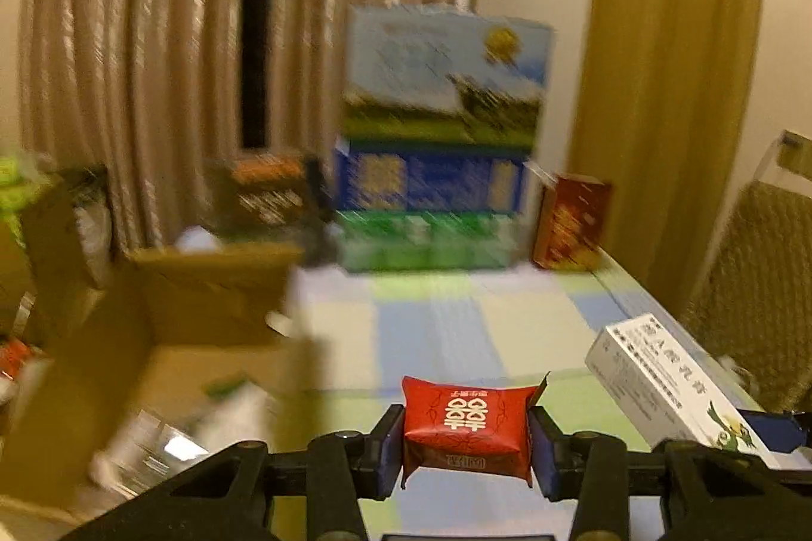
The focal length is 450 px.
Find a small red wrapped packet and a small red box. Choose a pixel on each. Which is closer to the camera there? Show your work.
Small red wrapped packet: pixel (467, 432), depth: about 13.5 cm
Small red box: pixel (572, 222), depth: about 67.2 cm
Depths: 13.5 < 67.2
Closer: small red wrapped packet
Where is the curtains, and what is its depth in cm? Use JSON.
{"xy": [138, 64], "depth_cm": 104.5}
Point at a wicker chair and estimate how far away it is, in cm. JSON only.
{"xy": [775, 286], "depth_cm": 82.1}
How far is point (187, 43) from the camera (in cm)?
109.8
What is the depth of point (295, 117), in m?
1.41
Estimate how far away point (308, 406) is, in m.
0.42
